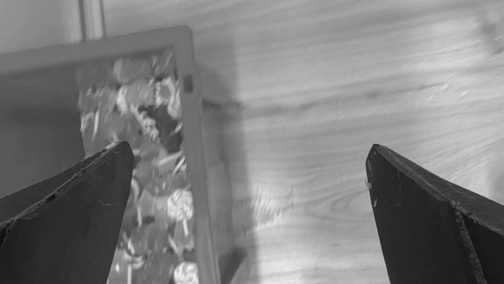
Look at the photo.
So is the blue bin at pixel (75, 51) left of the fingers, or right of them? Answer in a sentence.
The side of the gripper that the blue bin at pixel (75, 51) is on is the left.
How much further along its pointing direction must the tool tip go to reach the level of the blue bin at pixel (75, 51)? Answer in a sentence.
The fingertips would draw level with the blue bin at pixel (75, 51) after a forward move of 10.9 centimetres.
